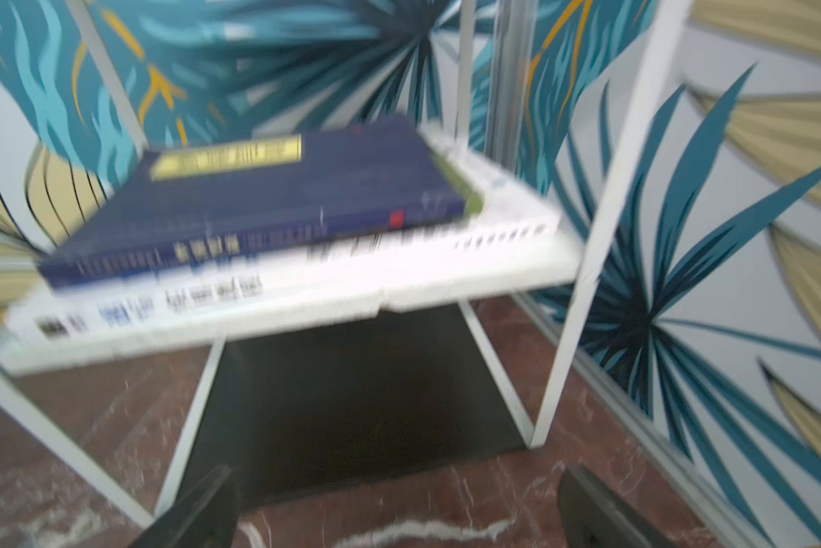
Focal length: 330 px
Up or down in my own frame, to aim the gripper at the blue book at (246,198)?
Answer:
up
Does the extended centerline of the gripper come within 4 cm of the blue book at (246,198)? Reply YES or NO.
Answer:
NO
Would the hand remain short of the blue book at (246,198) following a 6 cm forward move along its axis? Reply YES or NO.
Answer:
YES
